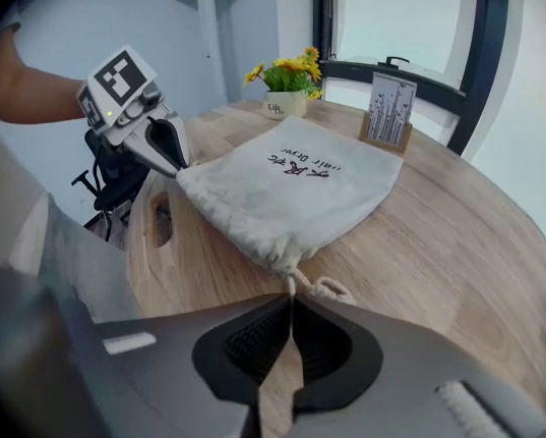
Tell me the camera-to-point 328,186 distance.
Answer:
17.4cm
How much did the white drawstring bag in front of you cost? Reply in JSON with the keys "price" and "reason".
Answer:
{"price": null, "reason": "I can't tell what the bag cost from a photo."}
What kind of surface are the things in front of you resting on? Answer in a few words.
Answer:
A light wood-grain tabletop
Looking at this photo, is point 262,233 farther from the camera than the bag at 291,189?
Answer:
no
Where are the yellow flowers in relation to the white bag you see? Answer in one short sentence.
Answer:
The yellow flowers are in a small pot behind the white bag.
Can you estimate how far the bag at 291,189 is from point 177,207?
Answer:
16.0cm
